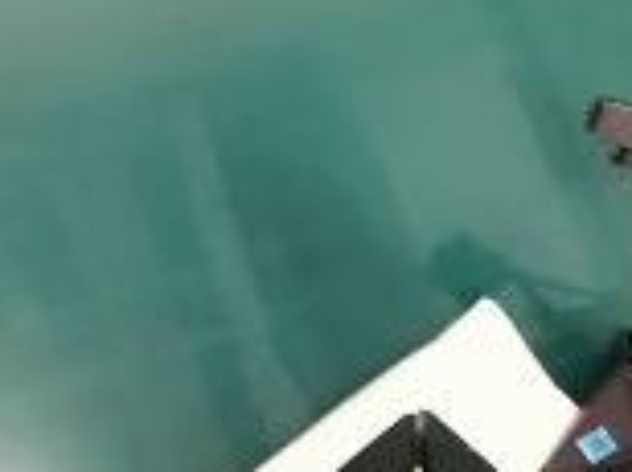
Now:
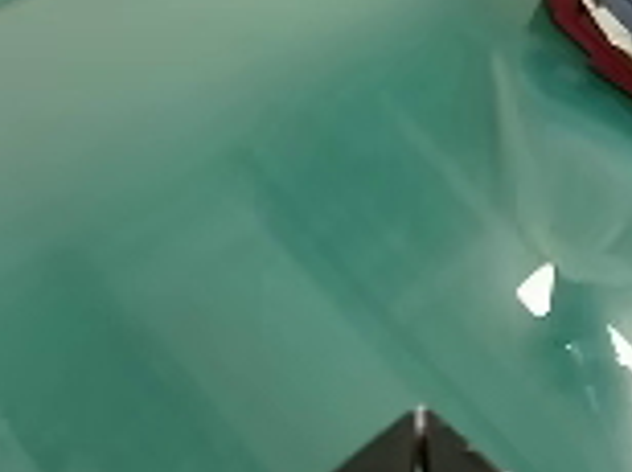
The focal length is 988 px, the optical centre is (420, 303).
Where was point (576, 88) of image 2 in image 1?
out of view
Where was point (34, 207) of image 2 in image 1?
[518, 2]
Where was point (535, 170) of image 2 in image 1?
out of view
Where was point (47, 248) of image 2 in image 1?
[523, 44]
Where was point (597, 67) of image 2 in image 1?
out of view
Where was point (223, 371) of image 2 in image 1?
out of view
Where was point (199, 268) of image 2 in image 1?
out of view
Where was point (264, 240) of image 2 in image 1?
out of view
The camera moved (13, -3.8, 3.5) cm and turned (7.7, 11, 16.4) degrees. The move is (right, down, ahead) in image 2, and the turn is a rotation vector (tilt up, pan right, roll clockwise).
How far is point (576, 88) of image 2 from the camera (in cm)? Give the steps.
Same point in image 1: out of view, so can't triangulate
Estimated depth ≈ 78.7 cm
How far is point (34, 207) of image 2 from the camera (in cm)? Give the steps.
Same point in image 1: (518, 2)
Lens distortion: small
With the camera's turn undone = (518, 2) rotated by (-7.7, -11, -16.4) degrees = (262, 151)
Parallax in x = 262 - 34 = 228 px
Pixels from centre = 262 - 420 = -158 px
Depth = (focal length * move right - pixels from centre * move ahead) / parallax = (988 * 13 - (-158) * 3.5) / 228 = (12844 - (-553)) / 228 = 13397 / 228 = 58.8 cm
